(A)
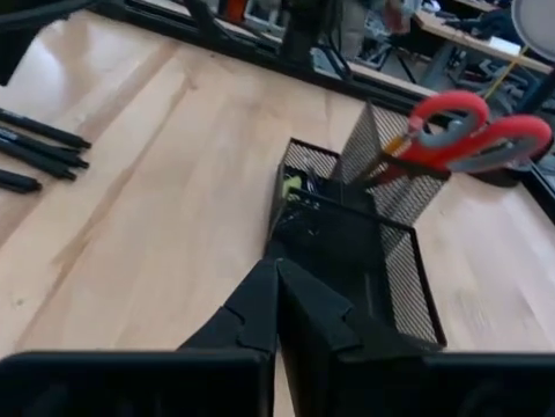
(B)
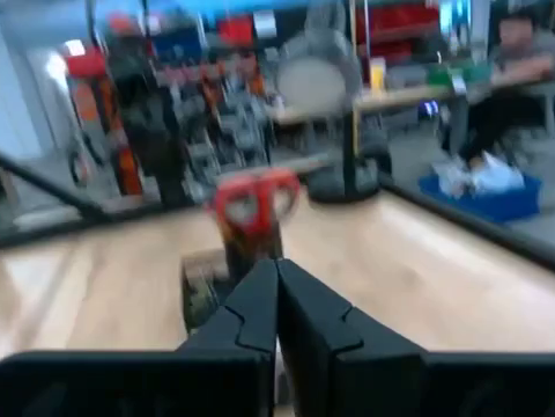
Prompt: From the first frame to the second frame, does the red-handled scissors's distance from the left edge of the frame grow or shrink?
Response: Shrink.

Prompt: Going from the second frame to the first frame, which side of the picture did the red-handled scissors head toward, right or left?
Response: Right.

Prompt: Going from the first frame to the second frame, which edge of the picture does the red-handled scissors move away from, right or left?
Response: Right.

